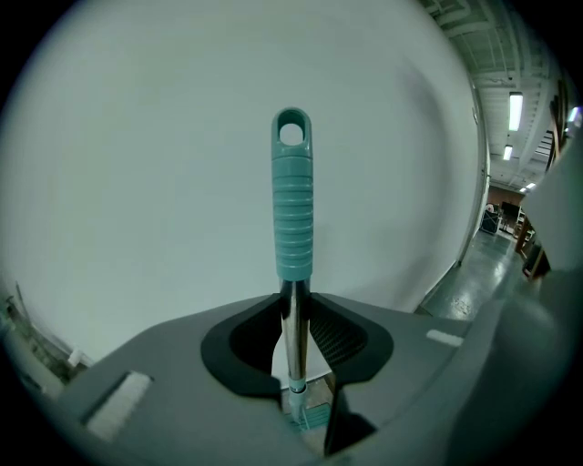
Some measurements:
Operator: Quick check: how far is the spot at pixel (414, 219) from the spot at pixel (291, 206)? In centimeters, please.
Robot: 38.8 cm
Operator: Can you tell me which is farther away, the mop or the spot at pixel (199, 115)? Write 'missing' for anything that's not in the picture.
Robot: The spot at pixel (199, 115)
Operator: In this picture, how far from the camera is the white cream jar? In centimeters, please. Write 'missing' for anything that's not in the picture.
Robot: missing
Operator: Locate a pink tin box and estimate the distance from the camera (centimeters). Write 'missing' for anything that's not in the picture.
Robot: missing
